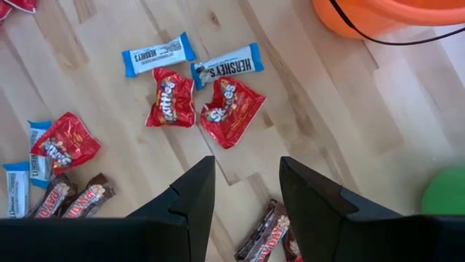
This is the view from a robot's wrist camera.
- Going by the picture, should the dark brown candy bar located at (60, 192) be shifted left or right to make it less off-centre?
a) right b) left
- a)
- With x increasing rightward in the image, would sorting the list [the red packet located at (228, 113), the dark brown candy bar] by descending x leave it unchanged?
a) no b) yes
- b)
